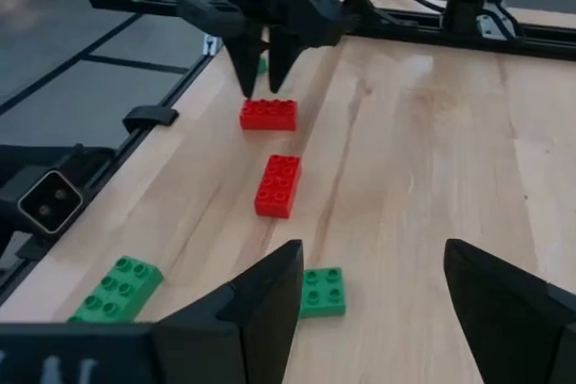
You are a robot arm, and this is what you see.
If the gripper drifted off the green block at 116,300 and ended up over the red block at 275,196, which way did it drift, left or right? Right.
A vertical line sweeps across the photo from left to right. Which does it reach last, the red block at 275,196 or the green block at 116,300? The red block.
